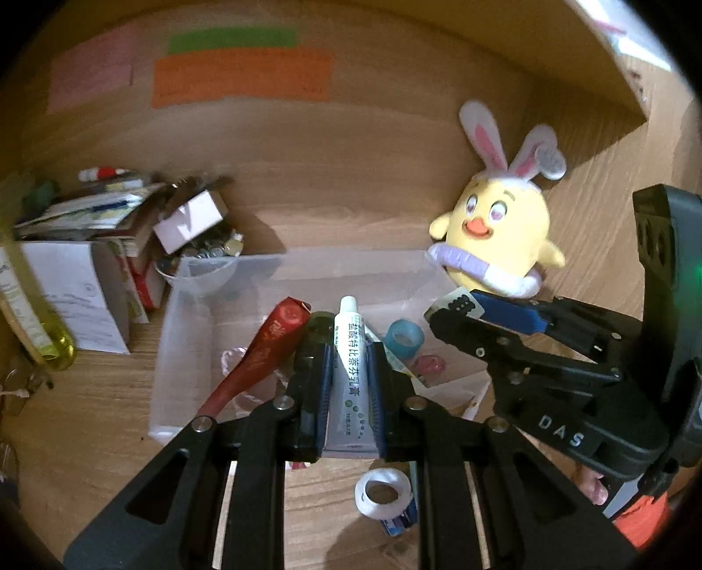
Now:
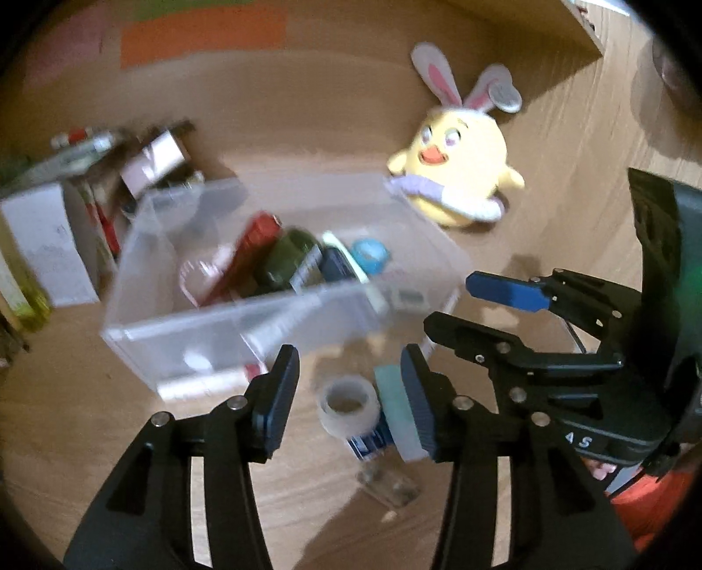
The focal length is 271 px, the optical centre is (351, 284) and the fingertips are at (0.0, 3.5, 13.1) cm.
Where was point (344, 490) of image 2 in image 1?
[371, 560]
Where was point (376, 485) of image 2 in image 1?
[400, 557]
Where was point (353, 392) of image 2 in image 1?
[389, 482]
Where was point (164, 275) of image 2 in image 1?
[201, 342]
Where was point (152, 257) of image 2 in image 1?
[190, 326]
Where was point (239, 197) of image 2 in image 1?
[276, 266]
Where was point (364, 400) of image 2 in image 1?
[400, 492]
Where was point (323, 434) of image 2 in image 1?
[357, 516]
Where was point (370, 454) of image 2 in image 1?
[398, 532]
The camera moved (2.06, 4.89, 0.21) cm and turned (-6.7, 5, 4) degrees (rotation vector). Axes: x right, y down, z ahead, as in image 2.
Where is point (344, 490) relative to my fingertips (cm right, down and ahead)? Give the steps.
Match in image 1: (371, 560)
Lens distortion: too large to triangulate
Depth ≈ 13.6 cm
Right of the camera ≈ -0.4 cm
Down from the camera ≈ 13.2 cm
Offset = (right, down, depth) - fingertips = (-0.4, 13.2, 13.6) - (0.0, 3.5, 13.1) = (-0.4, 9.7, 0.5) cm
Would closing now pinch that exact spot? no
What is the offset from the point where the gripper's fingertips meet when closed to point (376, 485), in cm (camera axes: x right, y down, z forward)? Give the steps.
Match in image 1: (400, 557)
Lens distortion: too large to triangulate
Depth ≈ 13.5 cm
Right of the camera ≈ 1.6 cm
Down from the camera ≈ 12.7 cm
Offset = (right, down, depth) - fingertips = (1.6, 12.7, 13.5) - (0.0, 3.5, 13.1) = (1.6, 9.2, 0.4) cm
Would closing now pinch that exact spot? no
